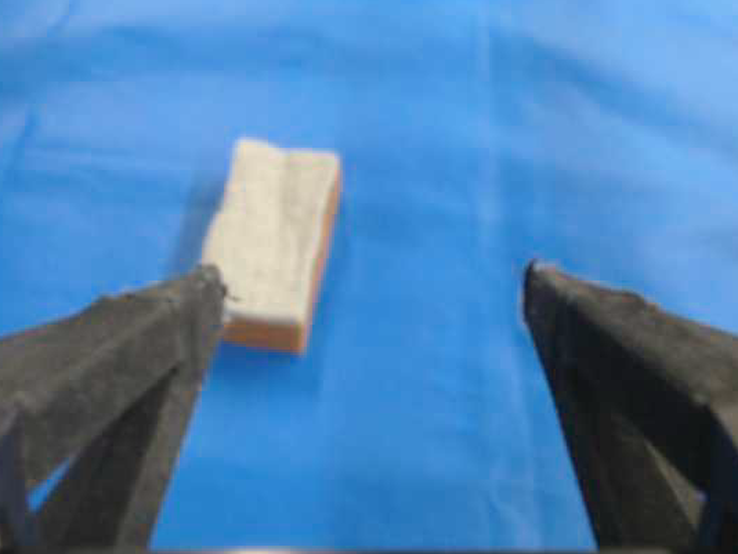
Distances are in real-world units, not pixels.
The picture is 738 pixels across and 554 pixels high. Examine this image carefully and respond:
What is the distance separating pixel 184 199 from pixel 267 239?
3.23 inches

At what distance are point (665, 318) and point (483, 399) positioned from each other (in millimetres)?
299

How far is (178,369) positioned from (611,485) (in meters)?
0.070

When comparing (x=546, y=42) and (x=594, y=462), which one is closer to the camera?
(x=594, y=462)

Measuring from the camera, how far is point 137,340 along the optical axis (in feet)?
0.400

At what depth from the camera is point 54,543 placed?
123 mm

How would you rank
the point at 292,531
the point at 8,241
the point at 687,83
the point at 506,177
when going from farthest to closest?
1. the point at 687,83
2. the point at 506,177
3. the point at 8,241
4. the point at 292,531

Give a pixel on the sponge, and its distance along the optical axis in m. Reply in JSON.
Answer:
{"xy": [272, 242], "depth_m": 0.424}

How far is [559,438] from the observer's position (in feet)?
1.342

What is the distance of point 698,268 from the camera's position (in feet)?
1.608

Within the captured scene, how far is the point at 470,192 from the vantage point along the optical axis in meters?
0.509

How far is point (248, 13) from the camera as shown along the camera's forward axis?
592 millimetres

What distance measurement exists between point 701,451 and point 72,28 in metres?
0.550

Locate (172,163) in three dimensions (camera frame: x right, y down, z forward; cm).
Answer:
(-11.2, -6.5, 49.9)

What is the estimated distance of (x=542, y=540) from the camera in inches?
14.75

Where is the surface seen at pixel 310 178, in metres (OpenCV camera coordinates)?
(-0.030, -0.050, 0.449)

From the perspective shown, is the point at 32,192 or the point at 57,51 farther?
the point at 57,51

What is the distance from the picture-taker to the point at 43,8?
56.9cm
